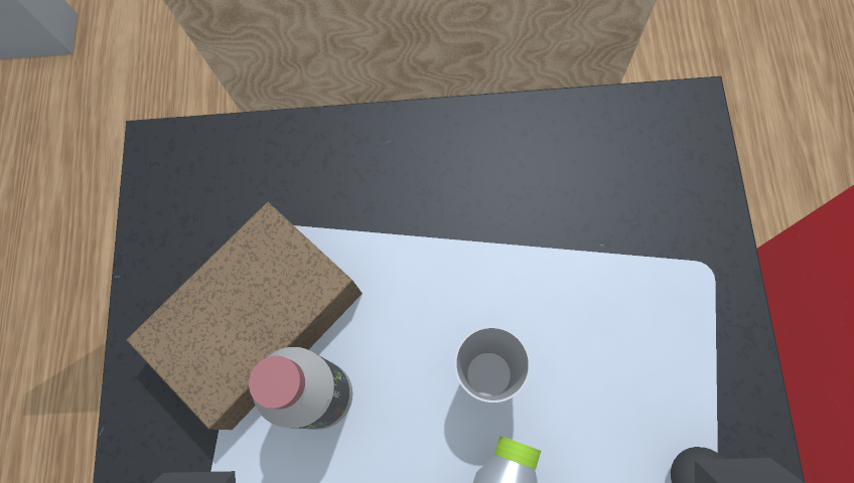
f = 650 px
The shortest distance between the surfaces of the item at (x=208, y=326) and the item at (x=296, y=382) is 0.006 m.
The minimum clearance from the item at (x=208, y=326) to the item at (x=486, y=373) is 0.094 m.
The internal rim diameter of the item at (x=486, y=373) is 0.046 m.
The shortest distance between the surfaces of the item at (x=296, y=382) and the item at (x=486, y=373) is 0.079 m.
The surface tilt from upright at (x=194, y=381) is 90°.
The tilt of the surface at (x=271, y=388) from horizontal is 0°.
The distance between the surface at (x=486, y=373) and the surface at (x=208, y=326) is 0.206 m.
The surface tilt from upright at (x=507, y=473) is 59°.
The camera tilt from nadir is 17°.
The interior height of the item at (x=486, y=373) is 0.074 m.
